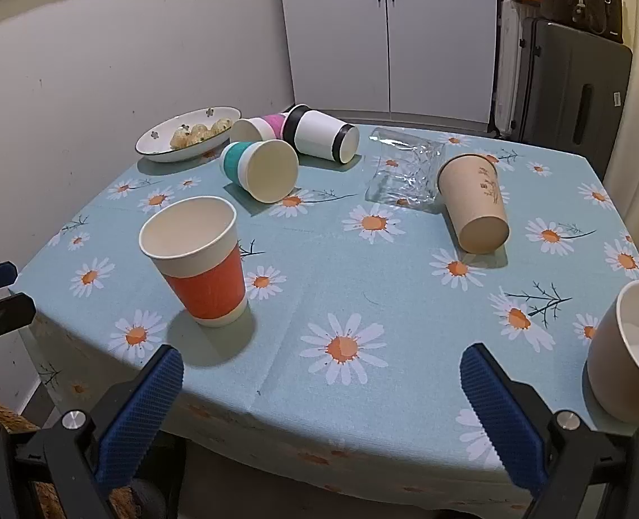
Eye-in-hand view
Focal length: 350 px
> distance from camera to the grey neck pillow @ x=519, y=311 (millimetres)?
Not in the image
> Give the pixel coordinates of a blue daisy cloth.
x=380, y=286
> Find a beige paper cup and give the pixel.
x=475, y=205
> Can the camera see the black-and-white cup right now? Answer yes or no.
Yes
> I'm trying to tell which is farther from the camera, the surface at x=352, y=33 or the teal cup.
surface at x=352, y=33
